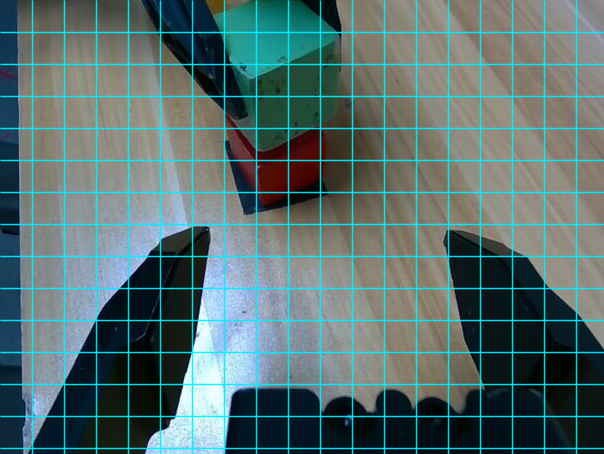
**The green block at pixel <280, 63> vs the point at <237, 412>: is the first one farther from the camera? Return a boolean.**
True

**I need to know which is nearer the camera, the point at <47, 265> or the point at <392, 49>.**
The point at <47, 265>

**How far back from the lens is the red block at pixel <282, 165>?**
About 21.1 cm

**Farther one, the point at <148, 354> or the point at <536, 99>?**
The point at <536, 99>

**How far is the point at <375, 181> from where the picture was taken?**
About 23.9 cm

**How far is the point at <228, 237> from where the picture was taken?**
About 22.5 cm

